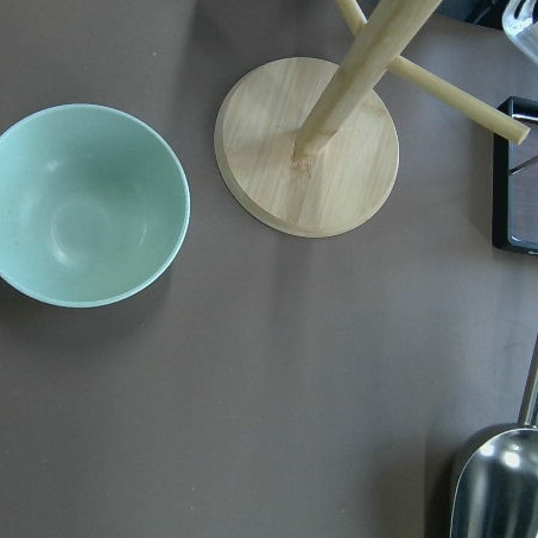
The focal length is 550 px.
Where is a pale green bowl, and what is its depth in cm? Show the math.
Pixel: (80, 200)
Opposite edges: (80, 105), (80, 307)
Size in the image = 307 - 105 = 202 px
Actual size ~ 13.3 cm
Distance = focal length * actual size / size in the image = 550 * 13.3 / 202 = 36.2 cm
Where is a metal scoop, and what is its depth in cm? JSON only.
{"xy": [523, 483], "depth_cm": 38.0}
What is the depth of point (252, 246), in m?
0.42
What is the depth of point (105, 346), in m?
0.38
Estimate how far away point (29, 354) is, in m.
0.37
